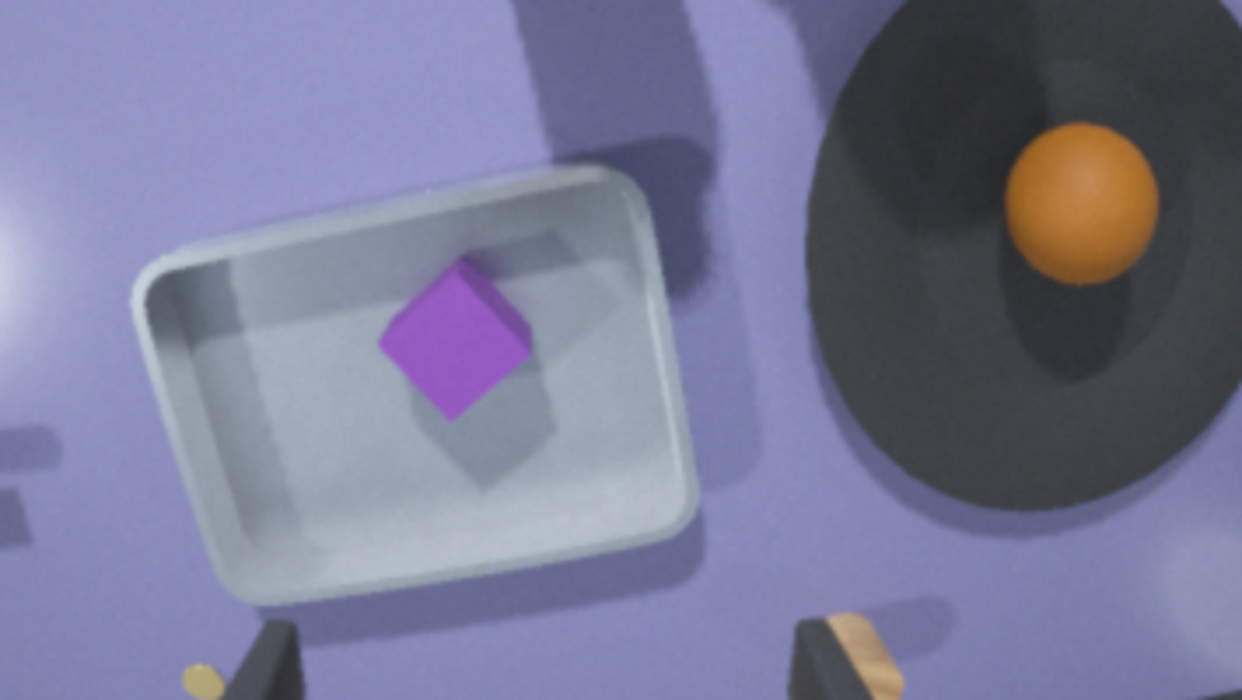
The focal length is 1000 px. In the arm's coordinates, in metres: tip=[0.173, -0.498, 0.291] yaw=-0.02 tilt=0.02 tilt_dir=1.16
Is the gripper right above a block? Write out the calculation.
Block: pixel (456, 337)
Going straight down, the gripper lands at: (539, 288)
Gap right in the image ≈ -0.027 m
Gap up in the image ≈ -0.008 m
Image right, in the arm's axes = (cos(yaw), sin(yaw)) = (cos(-0.02), sin(-0.02)) = (1.000, -0.020)
Image up, in the arm's axes = (-sin(yaw), cos(yaw)) = (0.020, 1.000)
Move = gap right × image right + gap up × image up = -0.027 × (1.000, -0.020) + (-0.008) × (0.020, 1.000) = (-0.027, -0.007) m
New position = tip + move = (0.173, -0.498) + (-0.027, -0.007) = (0.146, -0.505) m
Distance to move = √((-0.027)² + (-0.007)²) = 0.028 m
Lined up (within 0.02 m)? 0.028 ≥ 0.02, so no
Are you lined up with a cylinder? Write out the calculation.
Cylinder: pixel (869, 659)
Going straight down, the gripper lands at: (539, 288)
Gap right in the image ≈ 0.126 m
Gap up in the image ≈ -0.140 m
Image right, in the arm's axes = (cos(yaw), sin(yaw)) = (cos(-0.02), sin(-0.02)) = (1.000, -0.020)
Image up, in the arm's axes = (-sin(yaw), cos(yaw)) = (0.020, 1.000)
Move = gap right × image right + gap up × image up = 0.126 × (1.000, -0.020) + (-0.140) × (0.020, 1.000) = (0.123, -0.143) m
New position = tip + move = (0.173, -0.498) + (0.123, -0.143) = (0.296, -0.641) m
Distance to move = √(0.123² + (-0.143)²) = 0.189 m
Lined up (within 0.02 m)? 0.189 ≥ 0.02, so no
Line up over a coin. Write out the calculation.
Coin: pixel (204, 680)
Going straight down, the gripper lands at: (539, 288)
Gap right in the image ≈ -0.144 m
Gap up in the image ≈ -0.173 m
Image right, in the arm's axes = (cos(yaw), sin(yaw)) = (cos(-0.02), sin(-0.02)) = (1.000, -0.020)
Image up, in the arm's axes = (-sin(yaw), cos(yaw)) = (0.020, 1.000)
Move = gap right × image right + gap up × image up = -0.144 × (1.000, -0.020) + (-0.173) × (0.020, 1.000) = (-0.147, -0.170) m
New position = tip + move = (0.173, -0.498) + (-0.147, -0.170) = (0.026, -0.668) m
Distance to move = √((-0.147)² + (-0.170)²) = 0.225 m
Already lined up (within 0.02 m)? 0.225 ≥ 0.02, so no
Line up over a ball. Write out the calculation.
Ball: pixel (1082, 204)
Going straight down, the gripper lands at: (539, 288)
Gap right in the image ≈ 0.177 m
Gap up in the image ≈ 0.040 m
Image right, in the arm's axes = (cos(yaw), sin(yaw)) = (cos(-0.02), sin(-0.02)) = (1.000, -0.020)
Image up, in the arm's axes = (-sin(yaw), cos(yaw)) = (0.020, 1.000)
Move = gap right × image right + gap up × image up = 0.177 × (1.000, -0.020) + 0.040 × (0.020, 1.000) = (0.178, 0.036) m
New position = tip + move = (0.173, -0.498) + (0.178, 0.036) = (0.351, -0.462) m
Distance to move = √(0.178² + 0.036²) = 0.182 m
Already lined up (within 0.02 m)? 0.182 ≥ 0.02, so no
